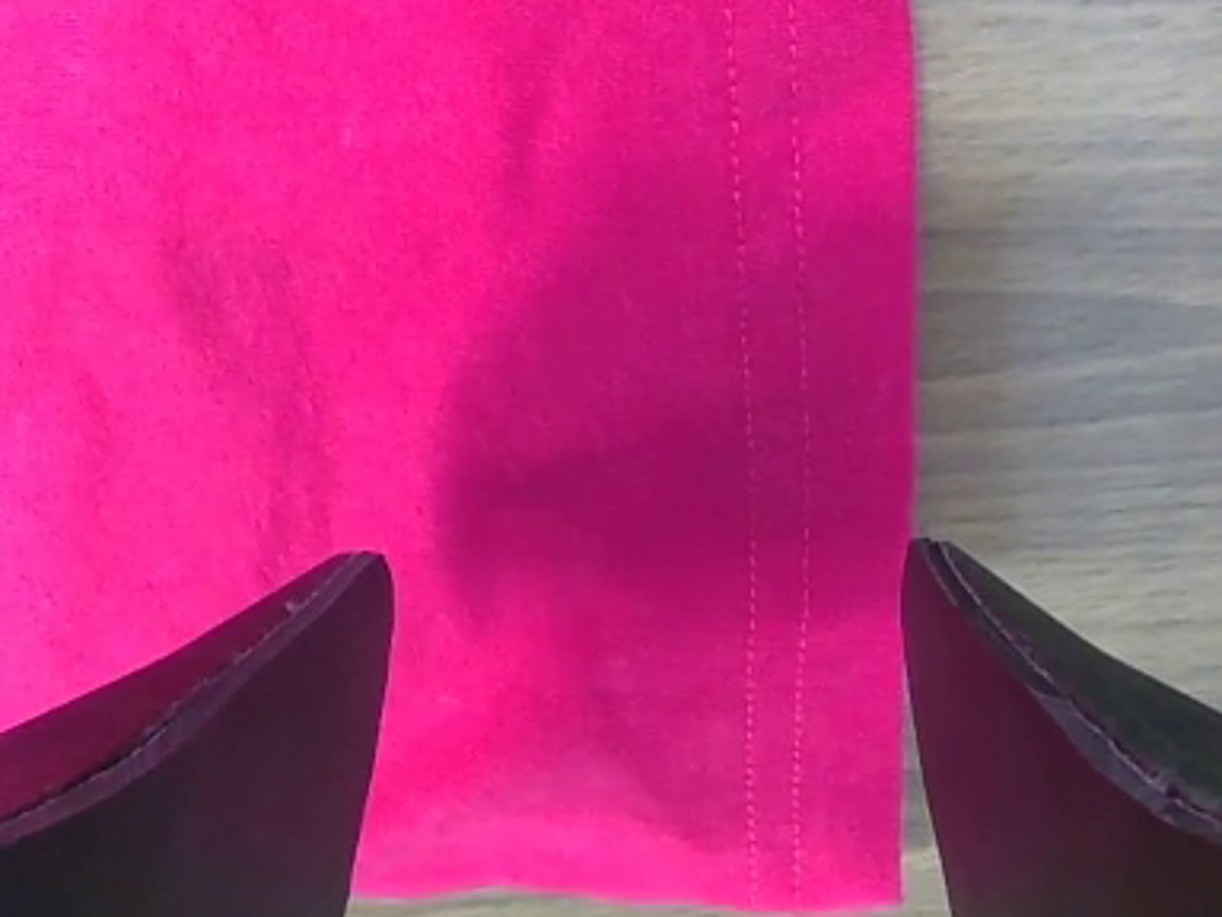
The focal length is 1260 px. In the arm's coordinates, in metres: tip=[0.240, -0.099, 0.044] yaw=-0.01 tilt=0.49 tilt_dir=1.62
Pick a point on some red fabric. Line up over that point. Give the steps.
Red fabric: at (281, 100)
Where the gripper would land: (653, 494)
Gap right in the image ~ -0.043 m
Gap up in the image ~ 0.054 m
Image right, in the arm's axes = (cos(yaw), sin(yaw)) = (cos(-0.01), sin(-0.01)) = (1.000, -0.010)
Image up, in the arm's axes = (-sin(yaw), cos(yaw)) = (0.010, 1.000)
Move = gap right * image right + gap up * image up = -0.043 * (1.000, -0.010) + 0.054 * (0.010, 1.000) = (-0.042, 0.054) m
Target = tip + move = (0.240, -0.099) + (-0.042, 0.054) = (0.198, -0.045) m
Length of the move = sqrt((-0.042)**2 + 0.054**2) = 0.068 m
Lined up before moving (within 0.02 m)? 0.068 >= 0.02, so no
